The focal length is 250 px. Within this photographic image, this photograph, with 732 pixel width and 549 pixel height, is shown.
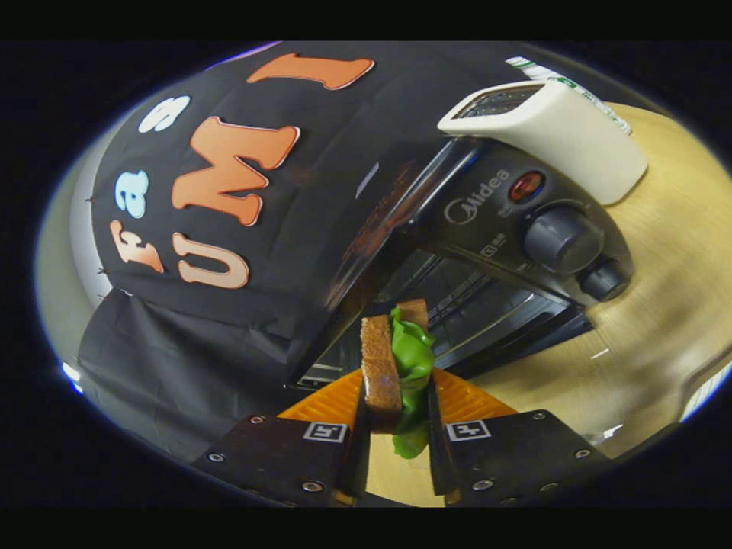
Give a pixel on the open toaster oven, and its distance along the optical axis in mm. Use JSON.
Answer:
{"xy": [490, 252], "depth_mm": 97}

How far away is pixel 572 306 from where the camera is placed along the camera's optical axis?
135mm

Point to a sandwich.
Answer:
(395,366)

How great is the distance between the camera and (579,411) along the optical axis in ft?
0.350

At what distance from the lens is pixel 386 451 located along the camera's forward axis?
1.044ft

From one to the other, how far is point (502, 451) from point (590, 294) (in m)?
0.116

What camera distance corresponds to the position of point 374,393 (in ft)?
0.327

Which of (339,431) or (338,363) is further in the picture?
(338,363)

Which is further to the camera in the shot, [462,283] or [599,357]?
[462,283]

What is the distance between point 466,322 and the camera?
0.253m

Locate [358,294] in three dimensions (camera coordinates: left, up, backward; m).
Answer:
(0.004, -0.013, -0.141)

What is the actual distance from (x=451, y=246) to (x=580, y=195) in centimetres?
6.7

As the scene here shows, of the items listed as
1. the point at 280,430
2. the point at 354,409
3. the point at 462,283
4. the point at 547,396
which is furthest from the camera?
the point at 462,283

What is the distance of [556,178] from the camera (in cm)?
7.0

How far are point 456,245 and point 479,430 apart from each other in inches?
3.18

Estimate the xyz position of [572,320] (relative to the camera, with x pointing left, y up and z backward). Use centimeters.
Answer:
(-15.3, -3.9, -13.7)

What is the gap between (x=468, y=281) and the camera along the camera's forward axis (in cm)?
27.0

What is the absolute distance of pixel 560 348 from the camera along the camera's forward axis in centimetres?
15.3

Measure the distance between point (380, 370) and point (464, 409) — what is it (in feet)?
0.140
